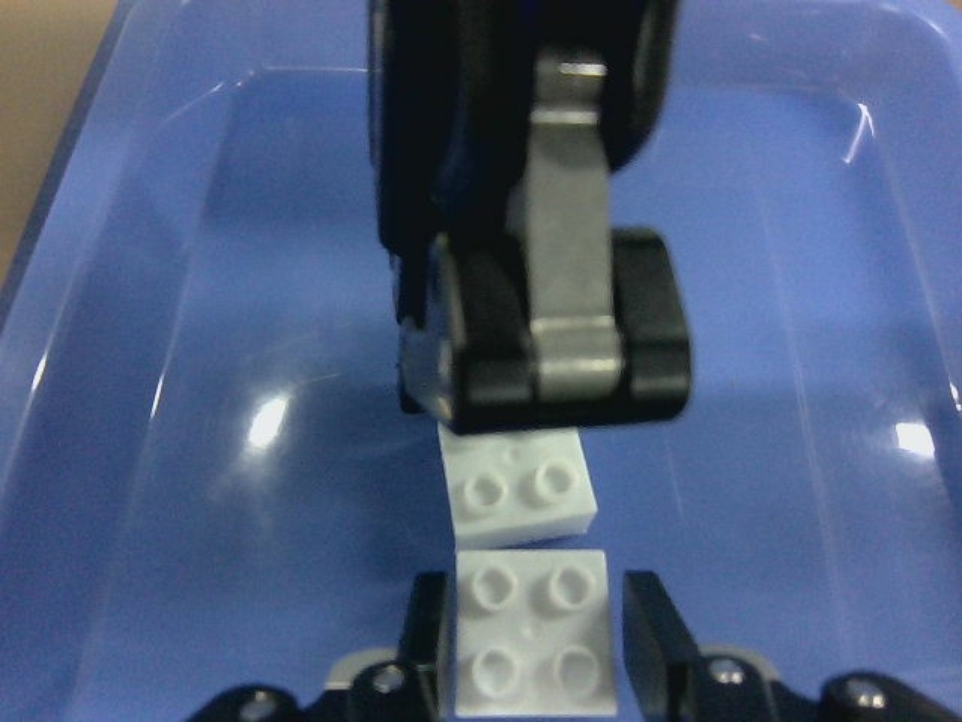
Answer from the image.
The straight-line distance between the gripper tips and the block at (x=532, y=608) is 2.1cm.
